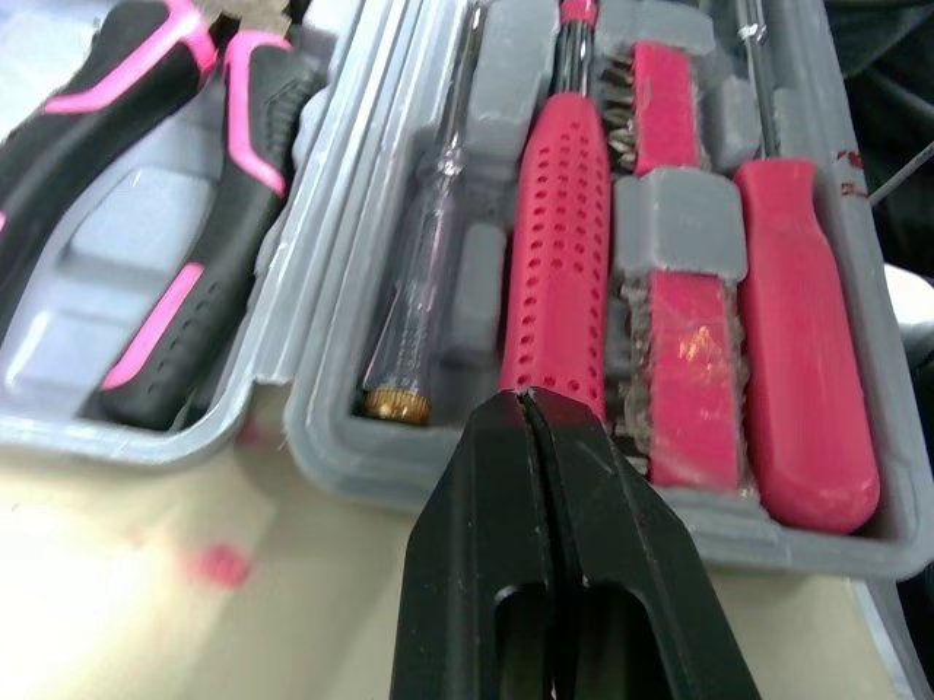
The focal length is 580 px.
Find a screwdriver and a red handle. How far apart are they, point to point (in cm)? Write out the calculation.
Screwdriver: at (812, 458), depth ≈ 10.5 cm
Red handle: at (556, 327), depth ≈ 11.4 cm
Gap in the image plane ≈ 5.2 cm
Depth gap = 11.4 - 10.5 = 0.9 cm
Straight-line distance = √(gap in the image plane² + depth gap²) = √(5.2² + 0.9²) = 5.3 cm
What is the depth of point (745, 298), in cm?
12.6
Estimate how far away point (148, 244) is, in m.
0.12
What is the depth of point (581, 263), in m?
0.12
